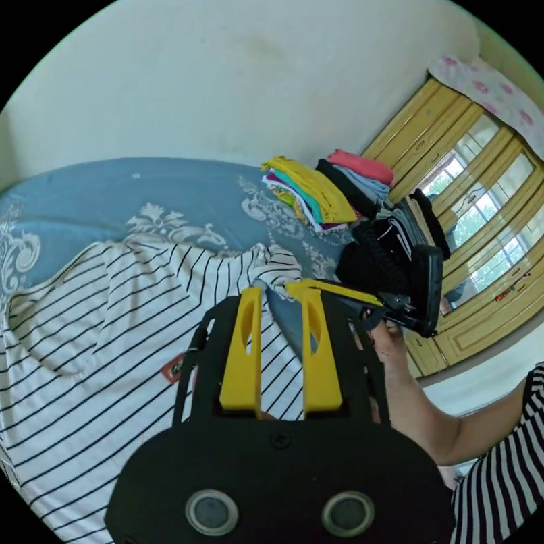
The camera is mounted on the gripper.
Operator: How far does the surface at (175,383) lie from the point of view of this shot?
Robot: 21.8 centimeters
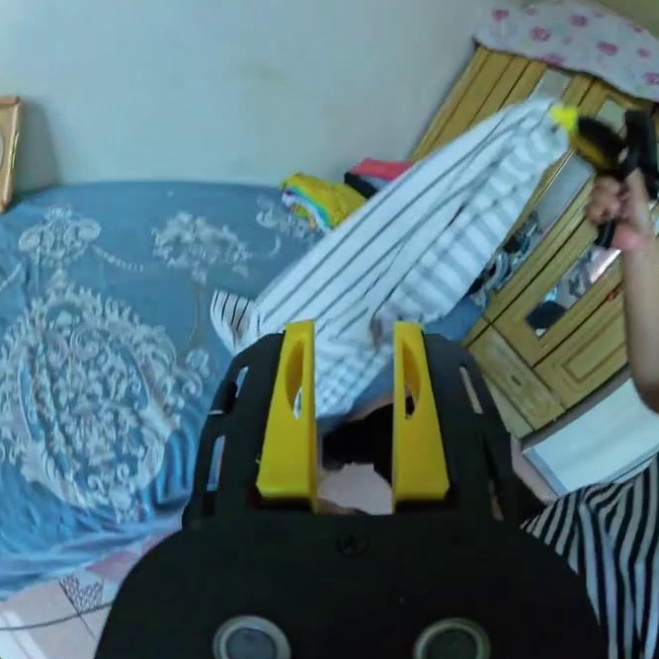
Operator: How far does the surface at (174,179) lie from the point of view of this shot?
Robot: 99.1 centimeters
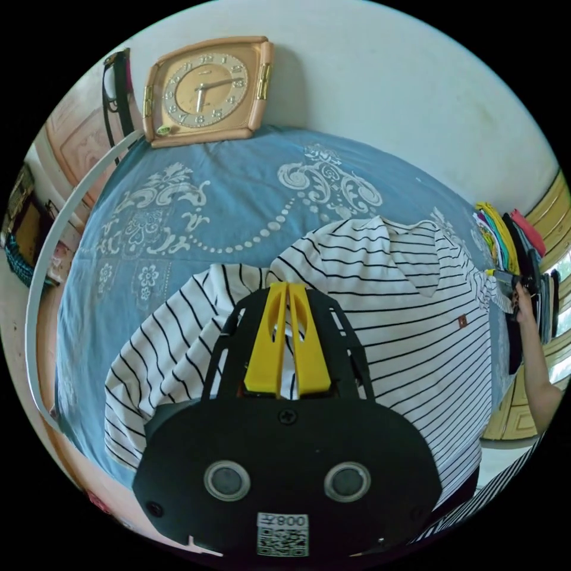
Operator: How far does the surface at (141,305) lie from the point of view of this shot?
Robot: 19.5 centimeters
